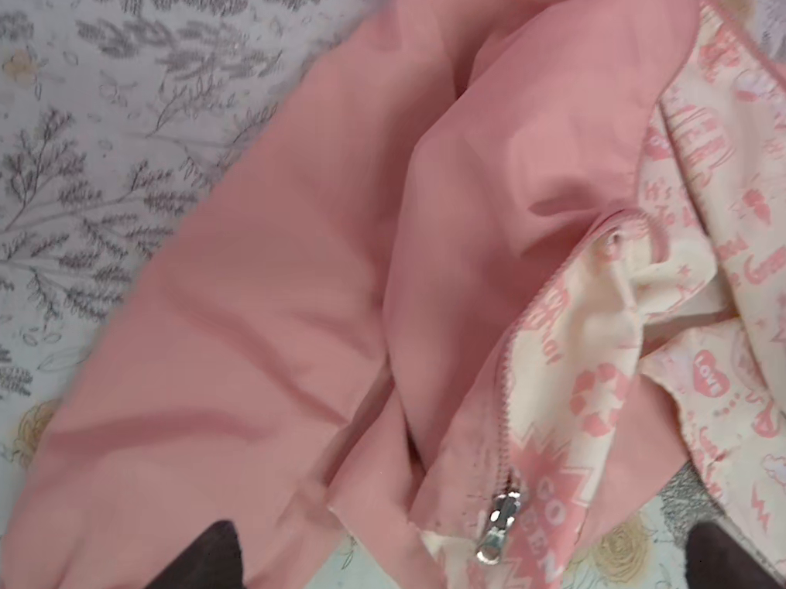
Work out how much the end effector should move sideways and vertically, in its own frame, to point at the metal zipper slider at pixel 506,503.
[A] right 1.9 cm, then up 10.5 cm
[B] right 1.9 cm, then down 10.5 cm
B
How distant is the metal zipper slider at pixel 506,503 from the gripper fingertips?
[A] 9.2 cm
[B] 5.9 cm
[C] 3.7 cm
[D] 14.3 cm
D
